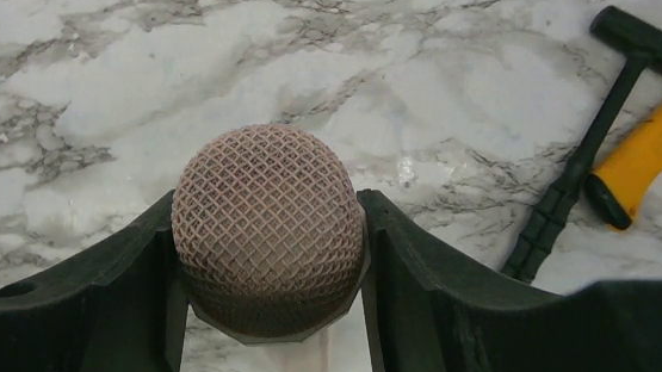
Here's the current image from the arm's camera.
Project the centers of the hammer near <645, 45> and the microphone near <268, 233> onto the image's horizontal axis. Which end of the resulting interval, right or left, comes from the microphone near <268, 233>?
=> Left.
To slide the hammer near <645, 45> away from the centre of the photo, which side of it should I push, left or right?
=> Left.
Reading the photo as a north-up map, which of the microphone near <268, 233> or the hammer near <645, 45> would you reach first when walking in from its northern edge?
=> The hammer.
